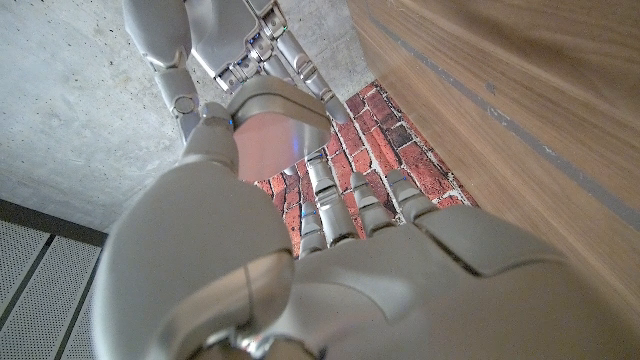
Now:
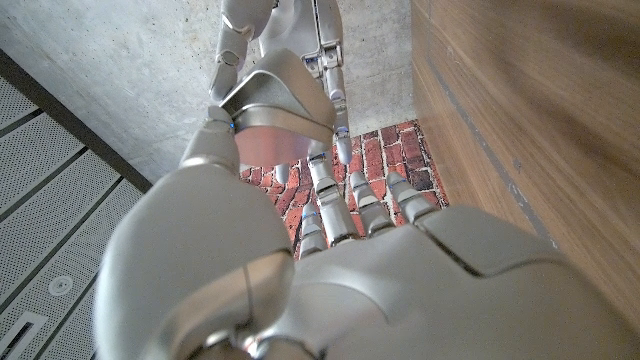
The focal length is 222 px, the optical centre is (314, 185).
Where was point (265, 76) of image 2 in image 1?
moved
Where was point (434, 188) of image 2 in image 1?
[414, 138]
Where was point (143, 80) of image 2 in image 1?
[88, 143]
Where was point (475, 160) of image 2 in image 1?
[446, 98]
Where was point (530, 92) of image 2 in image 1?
[485, 13]
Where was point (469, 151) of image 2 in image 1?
[438, 91]
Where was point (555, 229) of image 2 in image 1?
[544, 135]
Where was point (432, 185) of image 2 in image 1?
[411, 136]
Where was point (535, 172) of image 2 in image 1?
[510, 88]
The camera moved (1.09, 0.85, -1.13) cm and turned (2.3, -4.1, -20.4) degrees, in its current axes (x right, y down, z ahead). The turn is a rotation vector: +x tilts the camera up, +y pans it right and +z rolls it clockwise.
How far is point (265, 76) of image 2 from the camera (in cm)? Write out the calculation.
Same point in image 1: it moved, so can't triangulate
Estimated depth ≈ 13.9 cm
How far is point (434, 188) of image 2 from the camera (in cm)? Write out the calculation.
Same point in image 1: (414, 138)
Lens distortion: small
With the camera's turn undone = (414, 138) rotated by (-2.3, 4.1, 20.4) degrees = (442, 187)
Shift in x = 442 - 434 = 8 px, too small to triangulate
Estimated depth ≈ 62.8 cm
